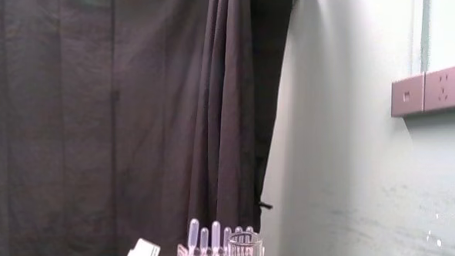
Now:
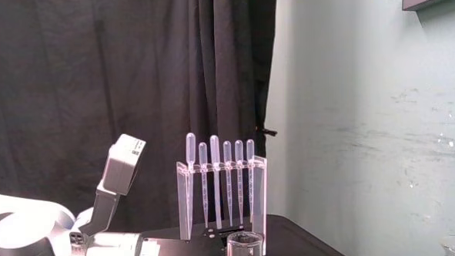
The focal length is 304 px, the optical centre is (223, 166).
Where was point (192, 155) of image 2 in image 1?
[193, 240]
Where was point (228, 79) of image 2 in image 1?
[230, 158]
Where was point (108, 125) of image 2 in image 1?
[109, 187]
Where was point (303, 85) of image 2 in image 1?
[300, 164]
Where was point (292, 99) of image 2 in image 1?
[288, 176]
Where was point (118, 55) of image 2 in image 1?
[129, 122]
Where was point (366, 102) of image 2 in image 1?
[359, 190]
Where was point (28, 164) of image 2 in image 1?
[24, 218]
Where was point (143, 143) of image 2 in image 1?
[157, 248]
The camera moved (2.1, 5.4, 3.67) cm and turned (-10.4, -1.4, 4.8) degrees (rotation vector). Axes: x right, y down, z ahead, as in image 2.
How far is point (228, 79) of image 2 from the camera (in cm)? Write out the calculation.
Match in image 1: (230, 158)
Lens distortion: small
Corrected for the turn = (230, 158) rotated by (10.4, 1.4, -4.8) degrees = (235, 101)
Shift in y = 101 − 79 = 22 px
Pixels from centre = 101 − 166 = -65 px
Depth = (focal length × move down − pixels from centre × move ahead) ÷ shift = (304 × 5.4 − (-65) × 3.67) ÷ 22 = (1641.6 − (-238.55)) ÷ 22 = 1880.15 ÷ 22 = 85.5 cm
